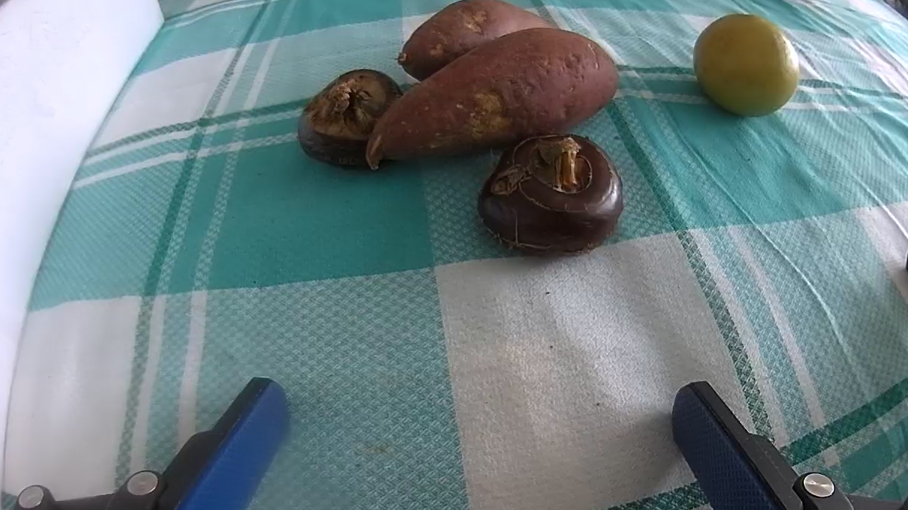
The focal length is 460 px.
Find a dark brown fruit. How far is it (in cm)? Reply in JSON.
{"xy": [551, 195], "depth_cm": 12.6}
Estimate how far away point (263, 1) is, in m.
0.27
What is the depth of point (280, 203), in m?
0.15
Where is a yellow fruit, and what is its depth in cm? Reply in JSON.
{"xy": [747, 67], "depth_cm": 16.0}
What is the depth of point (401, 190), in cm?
15.3
